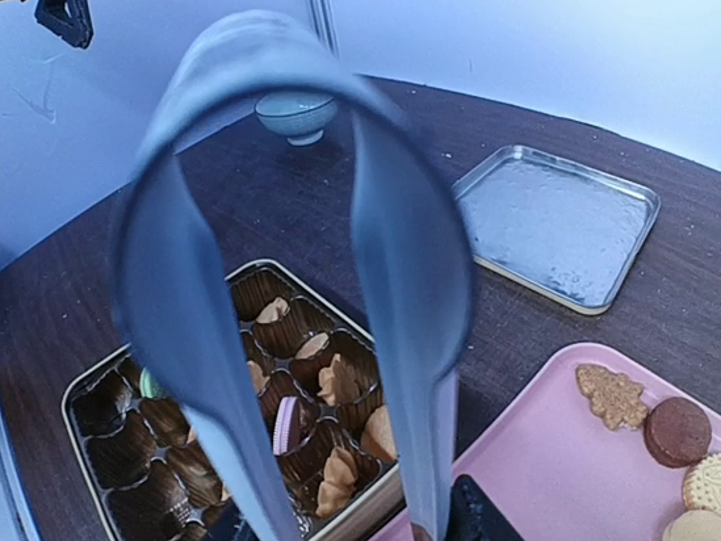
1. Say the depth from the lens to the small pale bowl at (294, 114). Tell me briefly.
50.1 centimetres.
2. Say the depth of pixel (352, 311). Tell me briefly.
33.9 centimetres.
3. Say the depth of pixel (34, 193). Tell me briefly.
52.2 centimetres.
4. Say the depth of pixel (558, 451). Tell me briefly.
22.9 centimetres.
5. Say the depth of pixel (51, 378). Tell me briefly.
32.5 centimetres.
